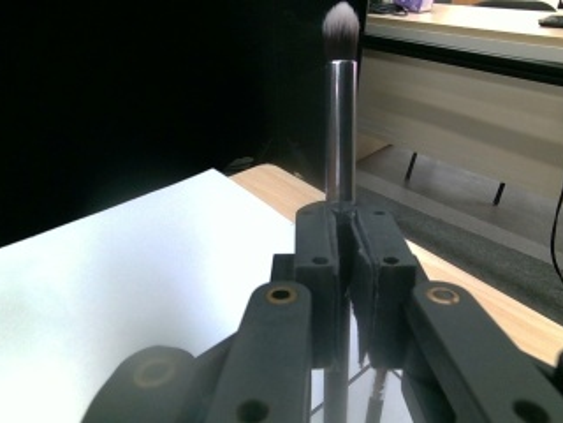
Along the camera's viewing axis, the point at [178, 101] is 915mm out.
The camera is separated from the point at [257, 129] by 1104mm.
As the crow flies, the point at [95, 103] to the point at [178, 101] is 183mm.
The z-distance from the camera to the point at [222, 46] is 930mm.
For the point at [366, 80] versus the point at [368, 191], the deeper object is the point at [368, 191].
